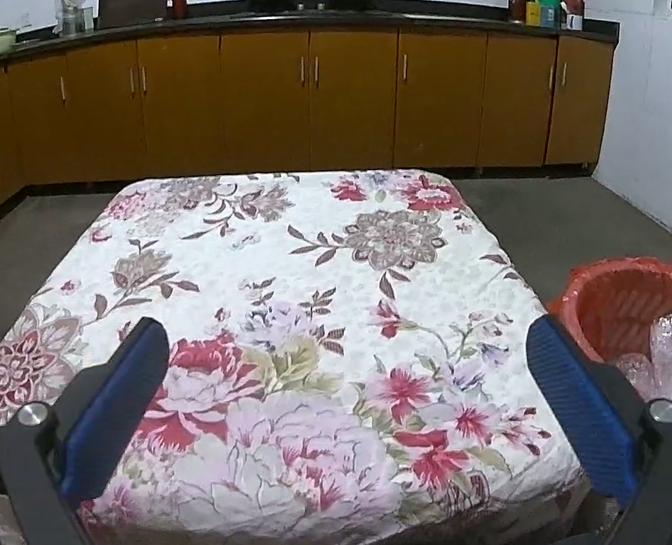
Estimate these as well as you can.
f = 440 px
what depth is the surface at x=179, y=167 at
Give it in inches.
The surface at x=179, y=167 sits about 72.7 inches away.

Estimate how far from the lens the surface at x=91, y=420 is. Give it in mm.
I'd estimate 76 millimeters.

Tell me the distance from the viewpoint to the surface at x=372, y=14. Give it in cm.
Looks like 158.9 centimeters.

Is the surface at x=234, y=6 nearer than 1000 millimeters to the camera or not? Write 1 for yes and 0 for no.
0

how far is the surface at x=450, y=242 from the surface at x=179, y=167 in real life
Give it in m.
About 1.629 meters.

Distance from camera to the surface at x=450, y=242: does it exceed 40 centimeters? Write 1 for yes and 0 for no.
1

